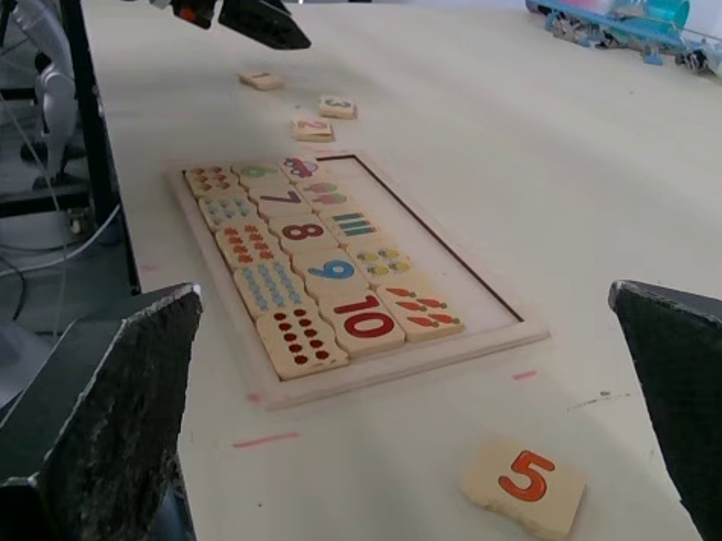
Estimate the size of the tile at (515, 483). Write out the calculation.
True size: about 3.6 cm
Endpoints: (469, 463), (576, 511)
Size in pixels = sqrt((576 - 469)^2 + (511 - 463)^2) = 117 px
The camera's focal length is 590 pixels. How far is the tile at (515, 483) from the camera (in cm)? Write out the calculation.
Distance = focal length * true size / size in pixels = 590 * 3.6 / 117 = 18.2 cm
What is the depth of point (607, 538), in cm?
18.2
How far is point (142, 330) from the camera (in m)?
0.078
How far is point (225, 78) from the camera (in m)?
0.515
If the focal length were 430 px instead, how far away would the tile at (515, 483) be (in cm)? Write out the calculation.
Distance = focal length * true size / size in pixels = 430 * 3.6 / 117 = 13.2 cm
